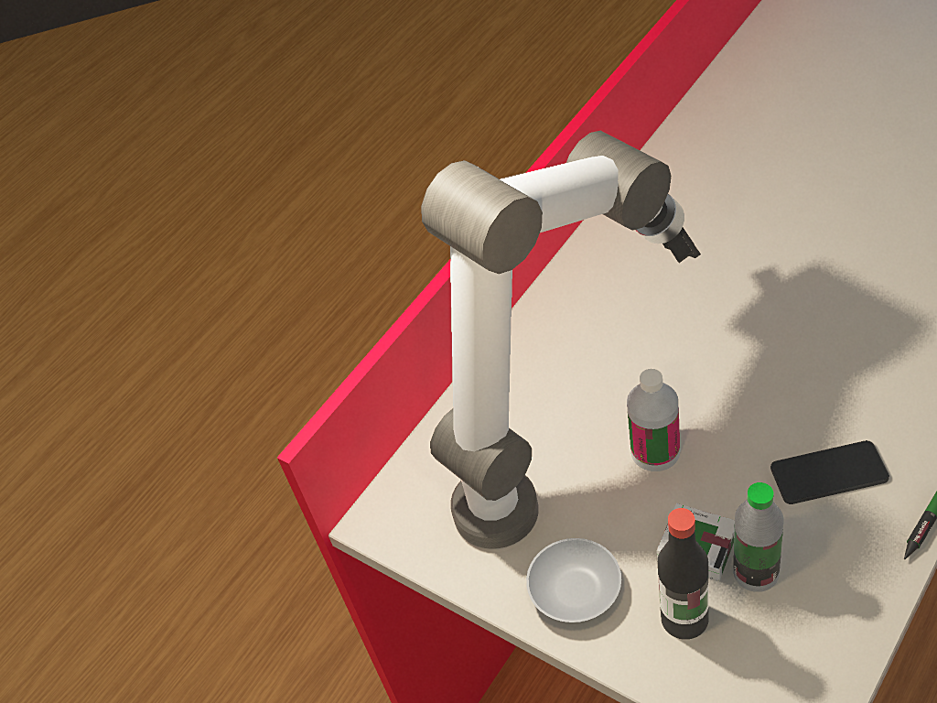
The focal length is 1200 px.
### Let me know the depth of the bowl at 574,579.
The estimated depth of the bowl at 574,579 from the camera is 157 cm.

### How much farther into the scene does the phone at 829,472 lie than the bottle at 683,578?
The depth offset of the phone at 829,472 relative to the bottle at 683,578 is 22 cm.

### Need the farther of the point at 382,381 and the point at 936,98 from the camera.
Of the pair the point at 382,381 and the point at 936,98, the one farther out is the point at 936,98.

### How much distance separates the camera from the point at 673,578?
The range from the camera to the point at 673,578 is 140 cm.

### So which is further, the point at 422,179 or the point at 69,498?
Between the point at 422,179 and the point at 69,498, the more distant from the lens is the point at 422,179.

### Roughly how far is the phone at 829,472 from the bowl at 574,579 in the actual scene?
The actual distance between the phone at 829,472 and the bowl at 574,579 is close to 38 cm.

